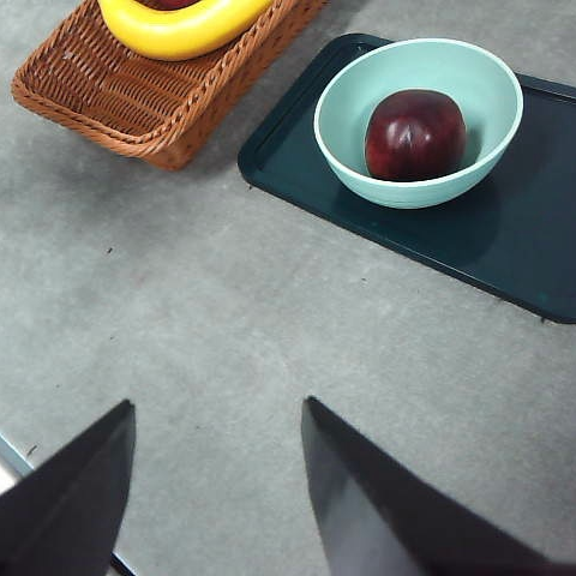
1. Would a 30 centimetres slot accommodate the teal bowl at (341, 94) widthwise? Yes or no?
Yes.
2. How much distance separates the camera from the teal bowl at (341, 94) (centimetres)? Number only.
37.1
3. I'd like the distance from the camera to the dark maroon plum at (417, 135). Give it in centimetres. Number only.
32.8
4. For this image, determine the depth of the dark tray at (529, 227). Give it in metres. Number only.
0.336
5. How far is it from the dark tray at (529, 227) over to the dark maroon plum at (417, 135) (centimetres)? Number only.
9.1
